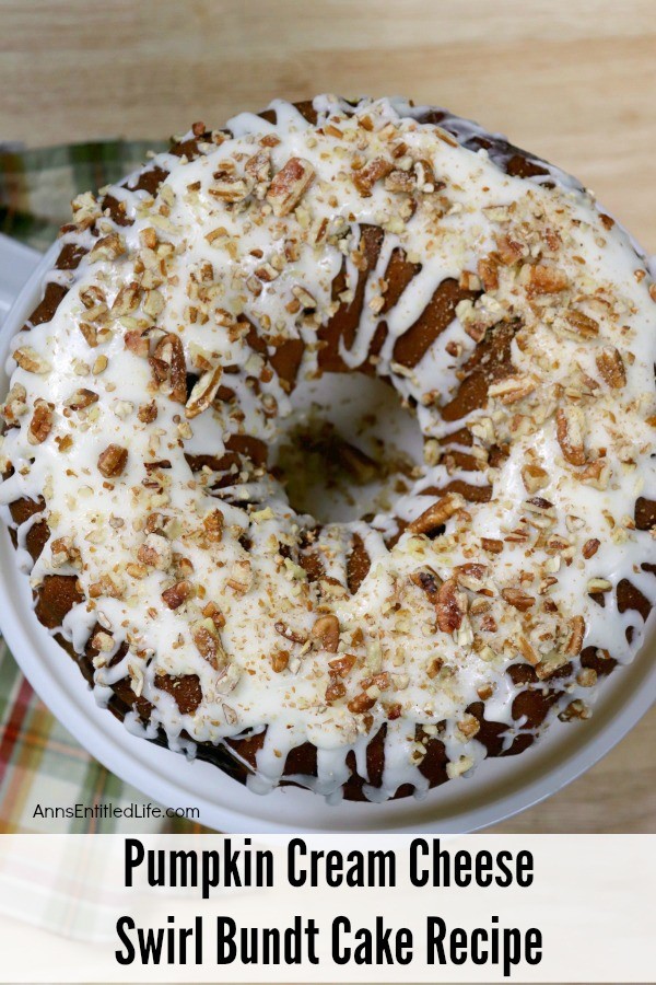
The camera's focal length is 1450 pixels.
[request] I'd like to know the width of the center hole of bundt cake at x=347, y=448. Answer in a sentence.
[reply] I'd estimate 2.2 inches.
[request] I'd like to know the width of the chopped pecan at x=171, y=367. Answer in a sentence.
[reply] I'd estimate 0.4 inches.
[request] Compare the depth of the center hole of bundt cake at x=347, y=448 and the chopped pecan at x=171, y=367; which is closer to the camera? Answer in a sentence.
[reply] The chopped pecan is the nearer one.
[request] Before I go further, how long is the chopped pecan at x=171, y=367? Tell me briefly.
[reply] Roughly 0.9 inches at its longest.
